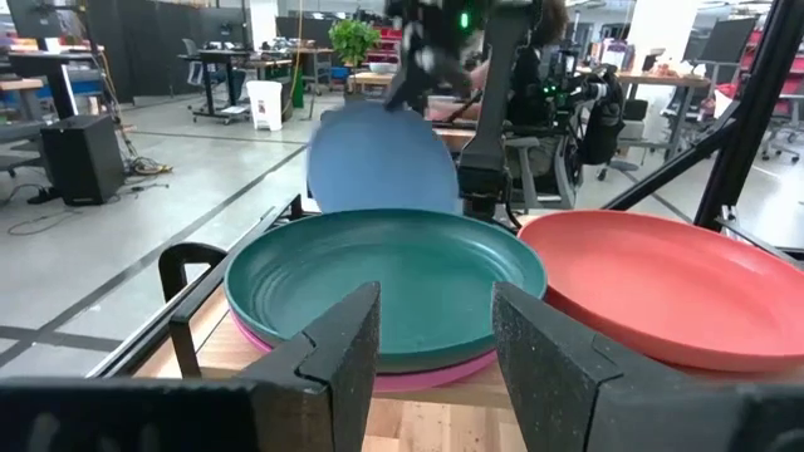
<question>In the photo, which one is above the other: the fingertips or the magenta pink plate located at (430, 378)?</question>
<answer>The fingertips appear above the magenta pink plate located at (430, 378) in the photo.</answer>
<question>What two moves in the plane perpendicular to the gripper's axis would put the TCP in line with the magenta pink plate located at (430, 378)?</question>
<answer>Go 2 mm to the right and 75 mm down.</answer>
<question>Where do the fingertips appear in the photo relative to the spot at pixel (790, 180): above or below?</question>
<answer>In the photo, the fingertips are below the spot at pixel (790, 180).</answer>
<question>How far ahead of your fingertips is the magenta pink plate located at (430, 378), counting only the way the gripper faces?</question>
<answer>58 mm from the fingertips.</answer>
